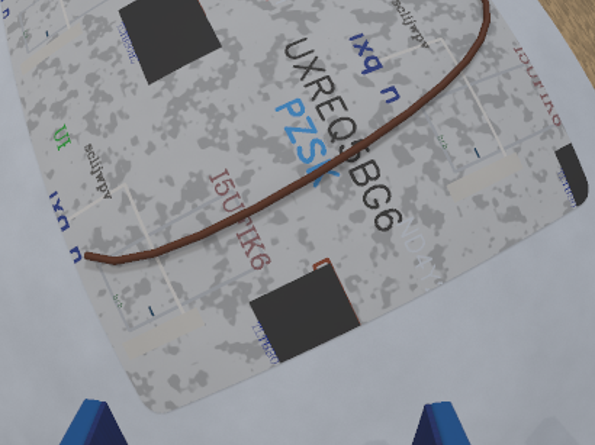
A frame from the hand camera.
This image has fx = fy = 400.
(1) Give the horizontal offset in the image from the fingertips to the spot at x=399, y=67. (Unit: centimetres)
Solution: 6.4 cm to the right.
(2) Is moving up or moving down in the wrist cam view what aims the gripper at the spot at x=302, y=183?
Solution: Up.
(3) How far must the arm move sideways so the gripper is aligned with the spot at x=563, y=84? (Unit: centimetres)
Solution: 17.1 cm to the right.
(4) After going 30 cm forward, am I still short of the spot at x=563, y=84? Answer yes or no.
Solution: No.
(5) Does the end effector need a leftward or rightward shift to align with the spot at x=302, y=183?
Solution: Right.
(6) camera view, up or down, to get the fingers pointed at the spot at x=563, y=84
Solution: Up.
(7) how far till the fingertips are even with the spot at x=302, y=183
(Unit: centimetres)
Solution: 12.3 cm.
